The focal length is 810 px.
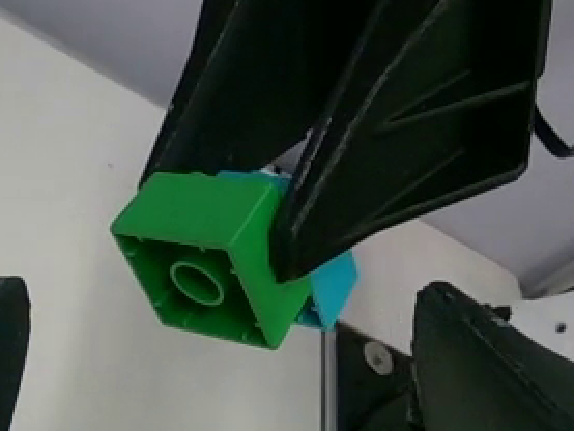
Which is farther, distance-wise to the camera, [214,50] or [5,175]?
[5,175]

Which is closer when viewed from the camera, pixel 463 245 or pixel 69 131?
pixel 69 131

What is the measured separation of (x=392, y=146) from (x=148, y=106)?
52.3cm

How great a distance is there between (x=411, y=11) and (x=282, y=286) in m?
0.06

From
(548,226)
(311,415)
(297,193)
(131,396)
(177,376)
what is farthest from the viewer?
(548,226)

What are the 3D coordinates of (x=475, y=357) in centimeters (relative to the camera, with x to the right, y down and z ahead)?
(2.5, 1.9, 10.9)

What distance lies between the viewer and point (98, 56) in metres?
0.72

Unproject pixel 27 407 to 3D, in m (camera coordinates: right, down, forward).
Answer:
(-0.146, 0.108, 0.451)

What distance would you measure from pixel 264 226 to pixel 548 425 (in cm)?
8.4

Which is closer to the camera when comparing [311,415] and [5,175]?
[5,175]

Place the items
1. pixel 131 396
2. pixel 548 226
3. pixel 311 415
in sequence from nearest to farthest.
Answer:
1. pixel 131 396
2. pixel 311 415
3. pixel 548 226

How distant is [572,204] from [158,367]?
49.5 centimetres

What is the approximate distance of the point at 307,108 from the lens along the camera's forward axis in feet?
0.75

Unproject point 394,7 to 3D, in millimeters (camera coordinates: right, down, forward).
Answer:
(23, -44, 172)

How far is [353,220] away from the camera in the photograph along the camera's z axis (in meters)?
0.17

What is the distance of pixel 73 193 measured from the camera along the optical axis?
56.7 cm

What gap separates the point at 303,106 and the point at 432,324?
0.341 feet

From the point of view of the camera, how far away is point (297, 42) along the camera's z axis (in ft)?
0.71

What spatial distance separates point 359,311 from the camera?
69.2 centimetres

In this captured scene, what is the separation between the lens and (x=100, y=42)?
0.71 meters

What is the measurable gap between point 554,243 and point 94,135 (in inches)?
20.09

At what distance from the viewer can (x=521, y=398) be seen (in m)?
0.09

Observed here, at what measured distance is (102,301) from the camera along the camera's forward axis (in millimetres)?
527
